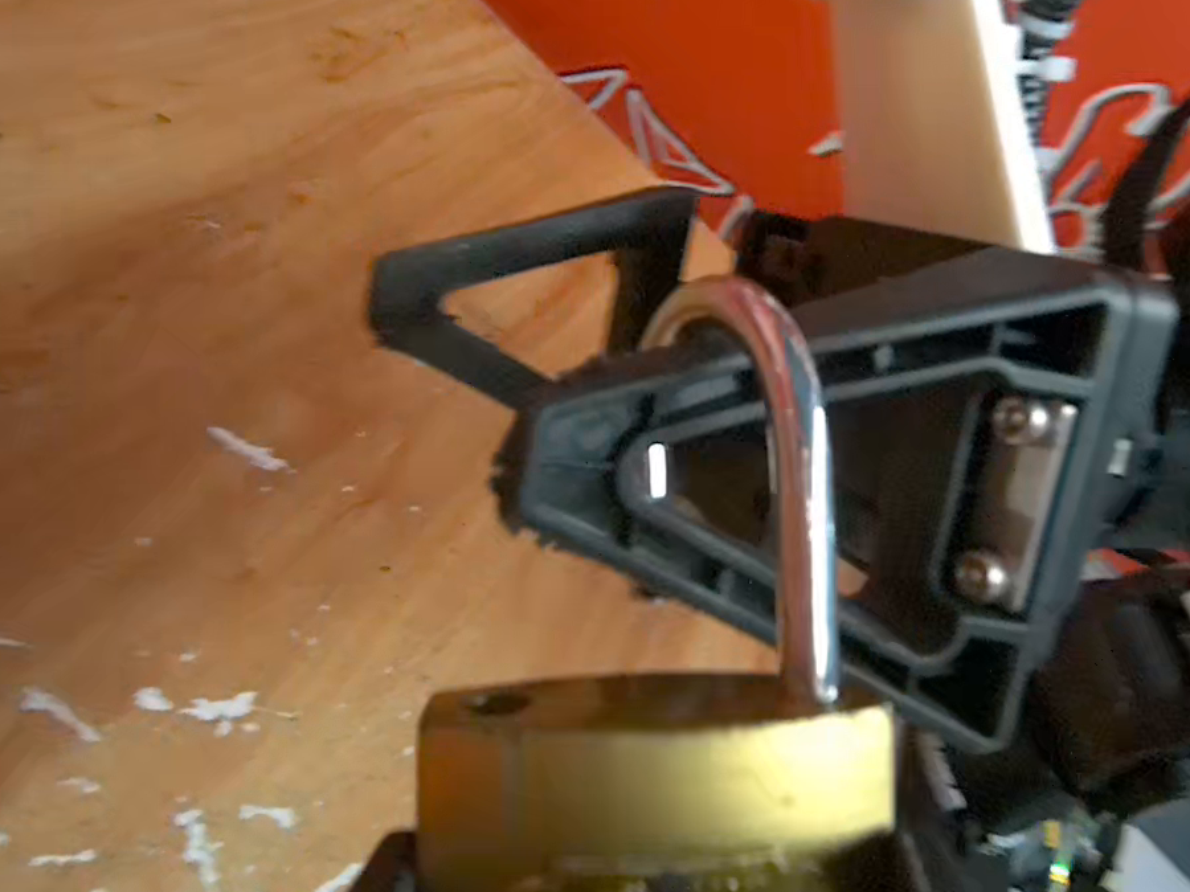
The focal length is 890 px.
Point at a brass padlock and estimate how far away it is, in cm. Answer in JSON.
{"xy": [647, 819], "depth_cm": 8.3}
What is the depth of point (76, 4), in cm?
40.4
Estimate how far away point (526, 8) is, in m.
0.708
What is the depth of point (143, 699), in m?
0.267
